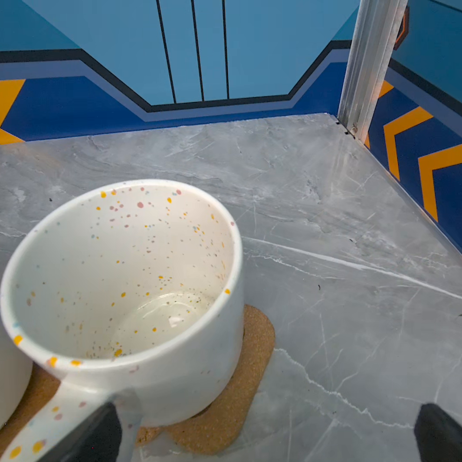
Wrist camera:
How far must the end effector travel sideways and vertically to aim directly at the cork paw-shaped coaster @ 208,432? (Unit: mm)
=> I'd say 34 millimetres to the left and 72 millimetres down.
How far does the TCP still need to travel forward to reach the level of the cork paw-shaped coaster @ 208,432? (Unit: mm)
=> Roughly 43 millimetres ahead of the tips.
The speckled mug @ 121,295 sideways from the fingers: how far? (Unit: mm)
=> Looks like 91 millimetres to the left.
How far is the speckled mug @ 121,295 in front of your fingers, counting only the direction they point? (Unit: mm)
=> Estimated 90 millimetres.
